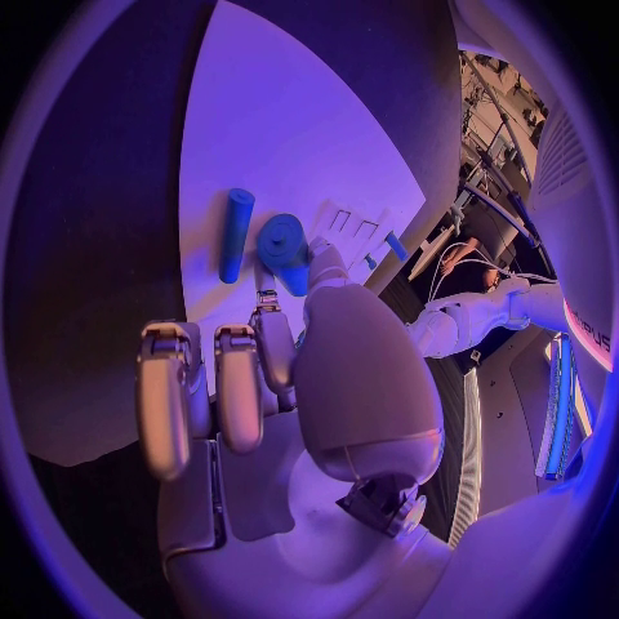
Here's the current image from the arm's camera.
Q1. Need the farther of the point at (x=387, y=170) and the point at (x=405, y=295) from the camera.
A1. That's the point at (x=405, y=295).

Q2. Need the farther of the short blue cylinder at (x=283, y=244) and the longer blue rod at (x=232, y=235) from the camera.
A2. That's the short blue cylinder.

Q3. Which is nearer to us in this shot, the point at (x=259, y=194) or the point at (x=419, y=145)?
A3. The point at (x=259, y=194) is nearer the lens.

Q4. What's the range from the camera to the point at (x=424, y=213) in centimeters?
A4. Somewhere near 33.6 centimeters.

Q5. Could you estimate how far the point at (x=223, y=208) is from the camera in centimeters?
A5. It's 8.5 centimeters away.

